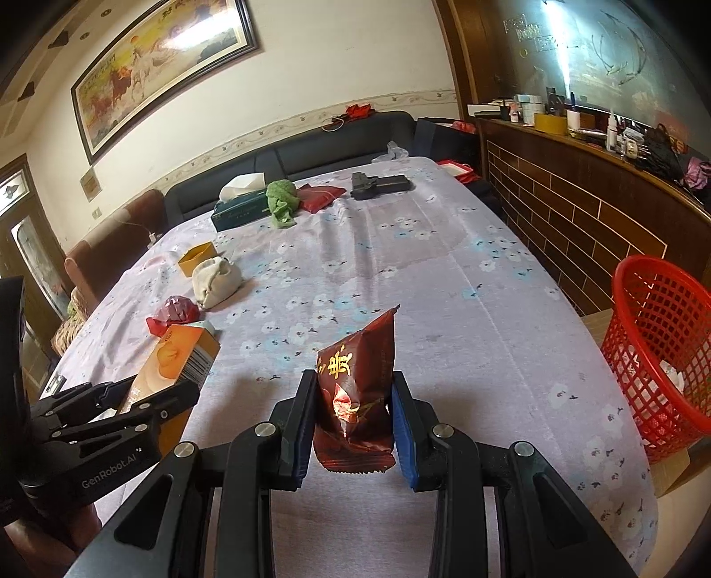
[request] Looking at the dark red snack wrapper, how wide is it?
[reply] The physical width of the dark red snack wrapper comes out to 2.9 cm.
[request] Could you estimate how far the dark red snack wrapper is from the camera?
[reply] The camera is separated from the dark red snack wrapper by 10.0 cm.
